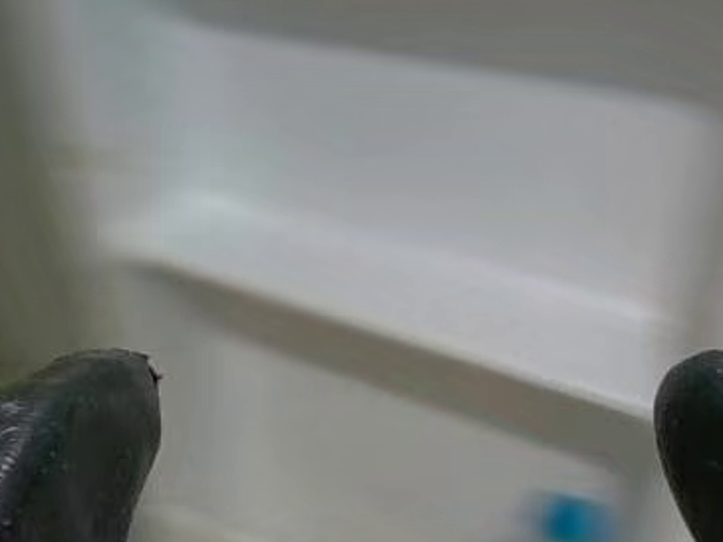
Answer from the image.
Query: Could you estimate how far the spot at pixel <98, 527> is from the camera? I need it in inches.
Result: Somewhere near 3.2 inches.
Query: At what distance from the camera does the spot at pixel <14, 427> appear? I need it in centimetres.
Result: Depth: 7.2 centimetres.
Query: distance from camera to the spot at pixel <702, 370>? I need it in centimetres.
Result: It's 9.6 centimetres away.
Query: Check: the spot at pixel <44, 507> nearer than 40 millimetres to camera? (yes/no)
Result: No
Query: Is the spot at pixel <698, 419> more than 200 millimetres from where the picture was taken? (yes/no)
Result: No
